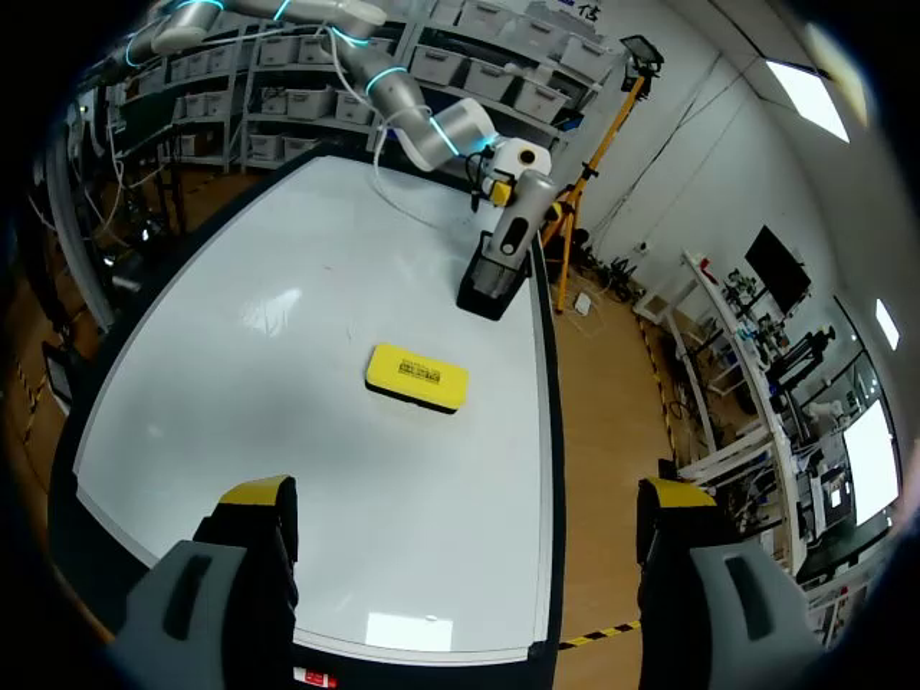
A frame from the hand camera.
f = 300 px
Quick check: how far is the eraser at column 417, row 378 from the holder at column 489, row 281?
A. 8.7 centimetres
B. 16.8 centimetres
B
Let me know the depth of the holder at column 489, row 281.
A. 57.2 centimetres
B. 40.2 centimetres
B
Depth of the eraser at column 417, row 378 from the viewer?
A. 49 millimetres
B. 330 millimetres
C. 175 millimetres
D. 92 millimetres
B
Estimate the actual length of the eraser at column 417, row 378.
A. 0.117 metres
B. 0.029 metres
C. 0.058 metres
A
